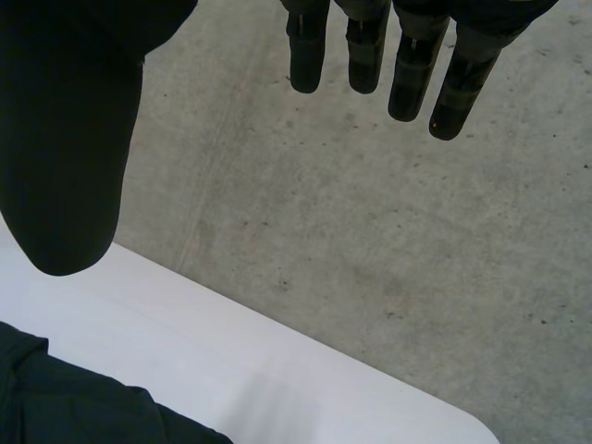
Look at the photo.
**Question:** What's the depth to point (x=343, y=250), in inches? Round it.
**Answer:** Roughly 26 in.

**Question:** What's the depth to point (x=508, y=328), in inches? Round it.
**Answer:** Roughly 24 in.

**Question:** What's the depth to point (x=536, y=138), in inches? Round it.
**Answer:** Roughly 22 in.

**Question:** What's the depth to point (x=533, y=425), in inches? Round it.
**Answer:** Roughly 25 in.

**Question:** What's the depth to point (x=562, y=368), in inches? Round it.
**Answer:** Roughly 24 in.

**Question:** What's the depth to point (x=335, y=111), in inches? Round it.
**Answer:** Roughly 25 in.

